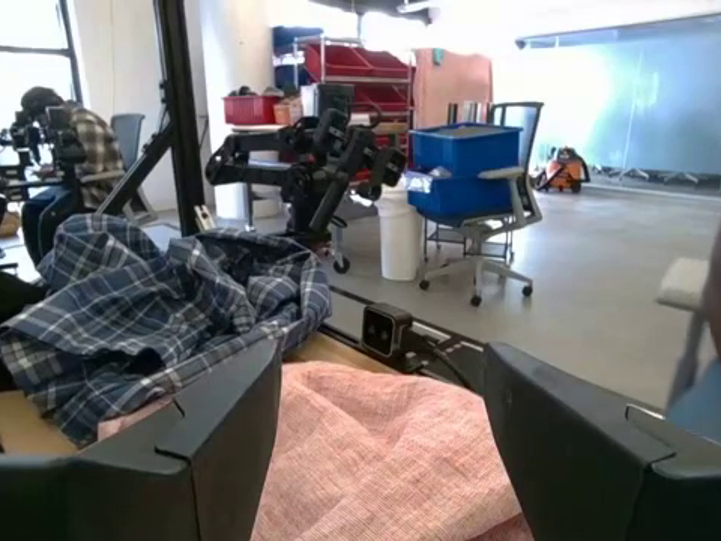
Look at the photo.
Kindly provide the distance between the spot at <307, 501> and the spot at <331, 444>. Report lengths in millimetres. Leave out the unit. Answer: 30
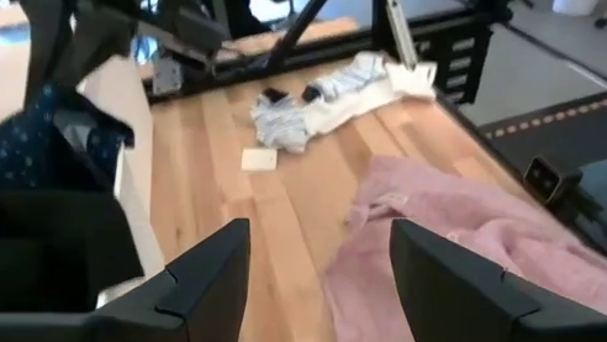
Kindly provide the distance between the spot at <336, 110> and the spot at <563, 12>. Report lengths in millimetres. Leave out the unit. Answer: 2669
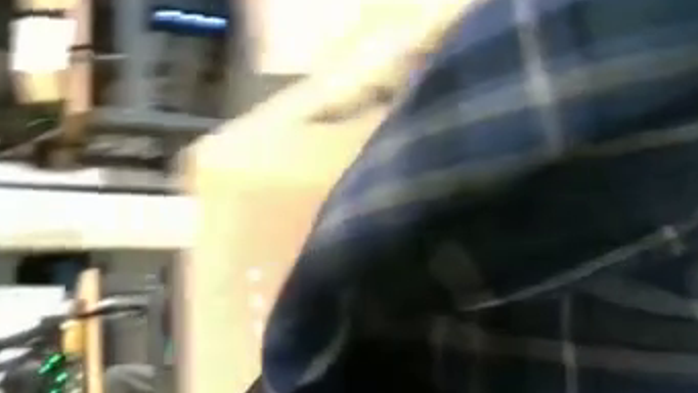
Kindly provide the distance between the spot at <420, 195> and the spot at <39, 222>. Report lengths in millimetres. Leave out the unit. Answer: 3328
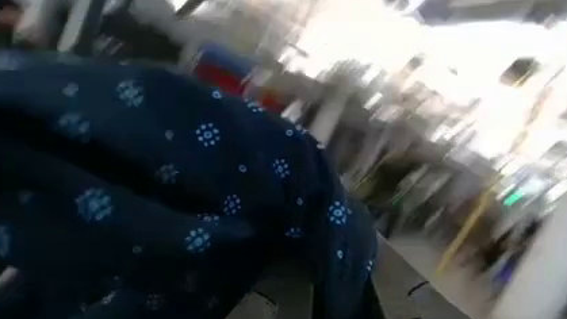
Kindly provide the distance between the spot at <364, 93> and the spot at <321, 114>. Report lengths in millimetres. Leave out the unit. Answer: 501
